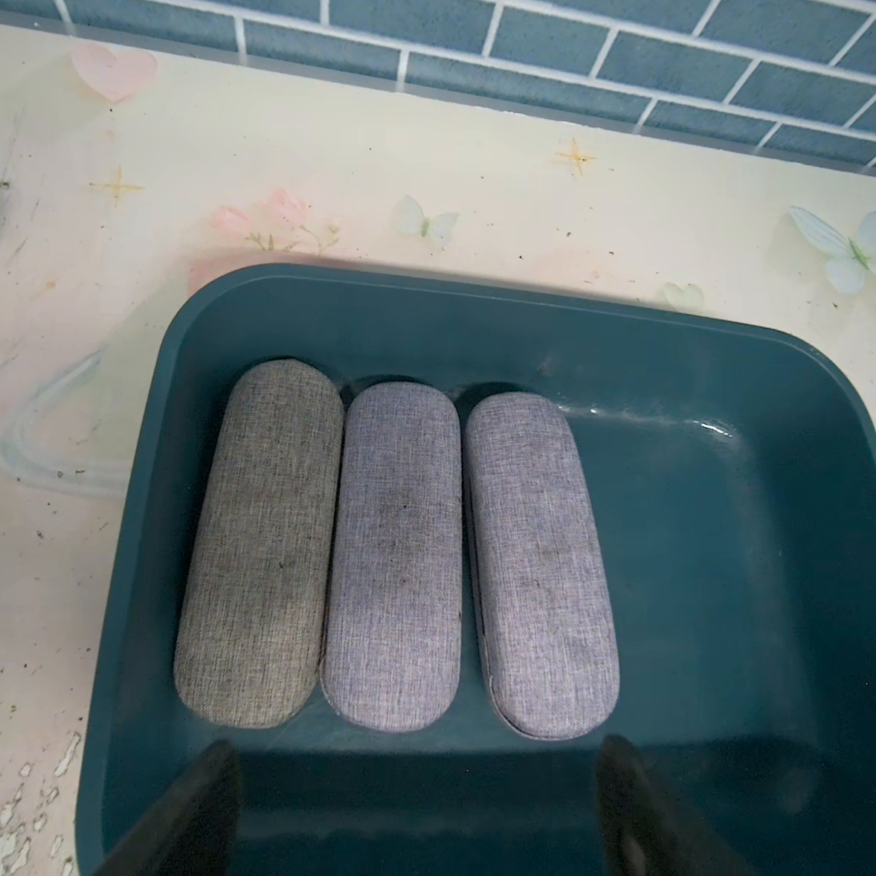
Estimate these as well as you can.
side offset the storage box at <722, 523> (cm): right 18.4
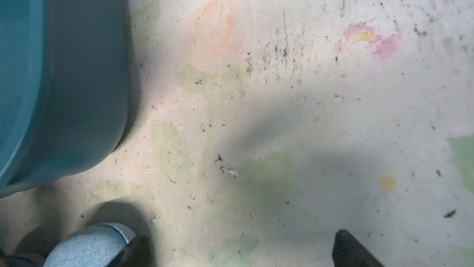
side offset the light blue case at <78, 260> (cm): left 8.5
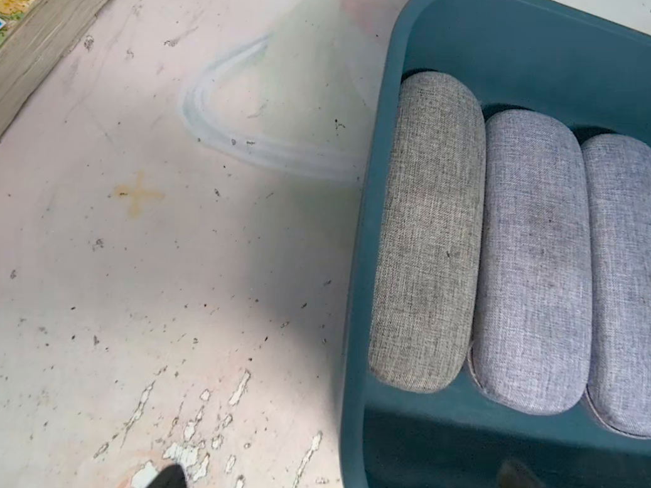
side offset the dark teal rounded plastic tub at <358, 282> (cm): right 0.5
